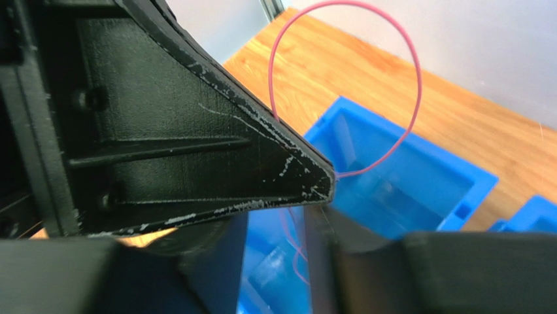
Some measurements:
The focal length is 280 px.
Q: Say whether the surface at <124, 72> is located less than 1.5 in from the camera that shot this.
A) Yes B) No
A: B) No
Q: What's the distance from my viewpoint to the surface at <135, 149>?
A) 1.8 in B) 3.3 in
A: B) 3.3 in
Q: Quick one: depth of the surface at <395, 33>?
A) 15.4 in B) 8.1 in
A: A) 15.4 in
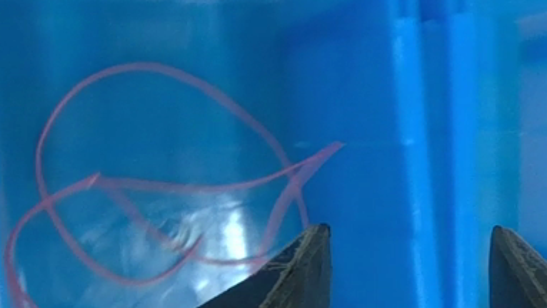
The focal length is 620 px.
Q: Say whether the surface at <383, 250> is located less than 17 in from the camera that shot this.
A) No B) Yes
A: B) Yes
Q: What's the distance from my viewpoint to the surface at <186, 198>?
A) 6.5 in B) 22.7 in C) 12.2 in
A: C) 12.2 in
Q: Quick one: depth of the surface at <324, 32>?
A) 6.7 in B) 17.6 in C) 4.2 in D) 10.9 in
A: D) 10.9 in
